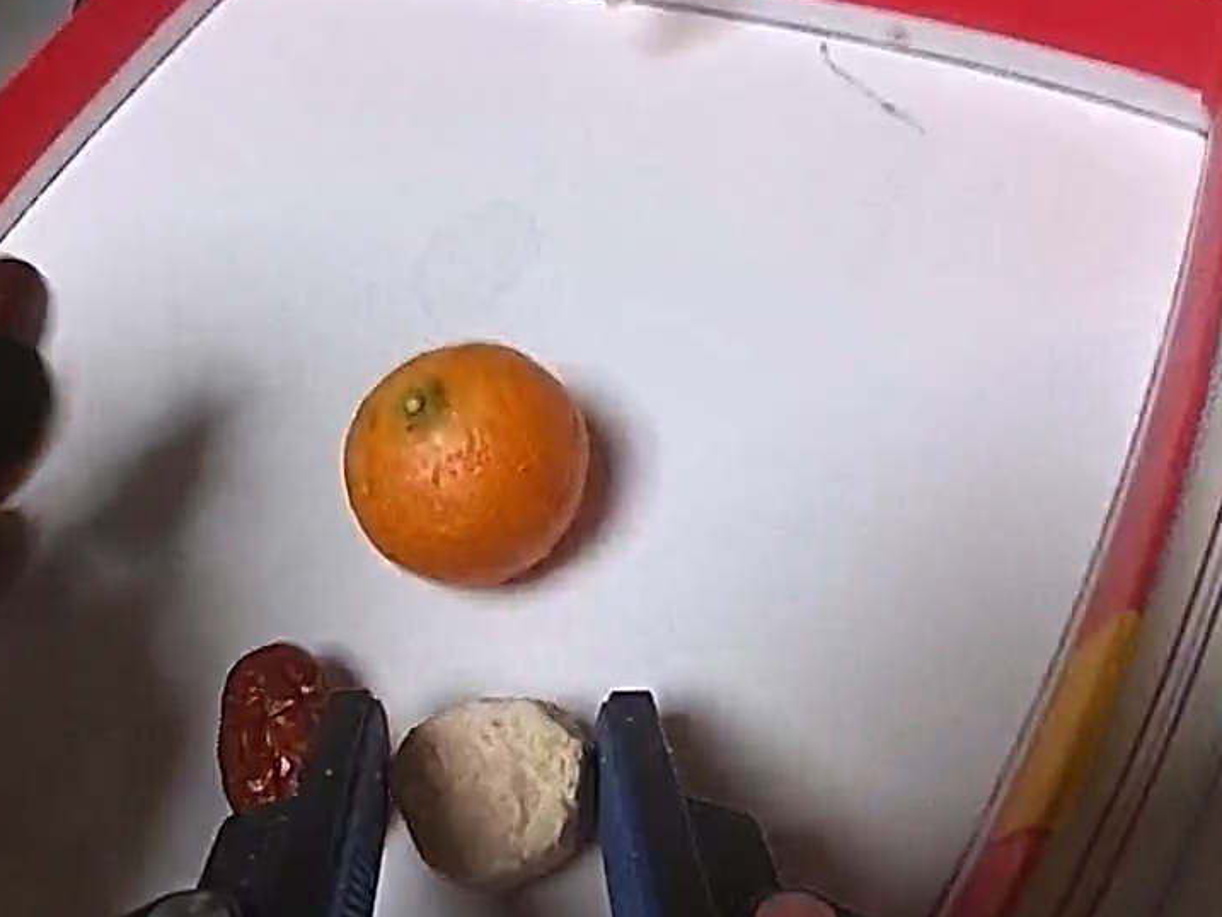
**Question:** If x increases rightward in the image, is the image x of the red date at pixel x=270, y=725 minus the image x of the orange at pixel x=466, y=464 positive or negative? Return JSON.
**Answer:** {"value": "negative"}

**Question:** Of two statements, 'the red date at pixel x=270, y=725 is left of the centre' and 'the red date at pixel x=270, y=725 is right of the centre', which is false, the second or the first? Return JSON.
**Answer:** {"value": "the second"}

